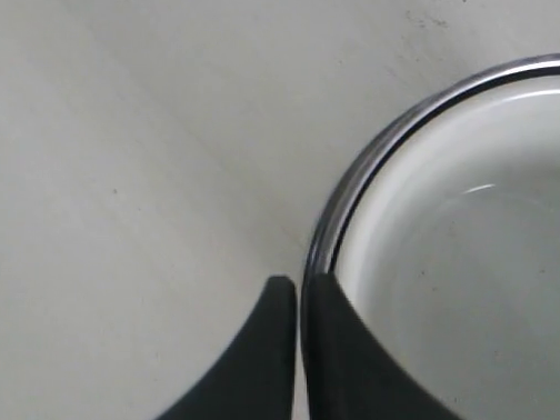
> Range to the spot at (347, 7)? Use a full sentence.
The spot at (347, 7) appears at a camera distance of 21.6 centimeters.
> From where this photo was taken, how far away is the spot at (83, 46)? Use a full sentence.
The camera is separated from the spot at (83, 46) by 21.3 centimeters.
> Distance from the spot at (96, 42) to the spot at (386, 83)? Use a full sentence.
Going straight from the spot at (386, 83) to the spot at (96, 42) covers 11.4 centimeters.
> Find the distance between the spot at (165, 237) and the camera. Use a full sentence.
Measured from the camera, the spot at (165, 237) is 21.0 centimeters away.
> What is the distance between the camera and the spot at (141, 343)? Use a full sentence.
The depth of the spot at (141, 343) is 20.8 centimeters.
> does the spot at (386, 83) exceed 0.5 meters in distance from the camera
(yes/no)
no
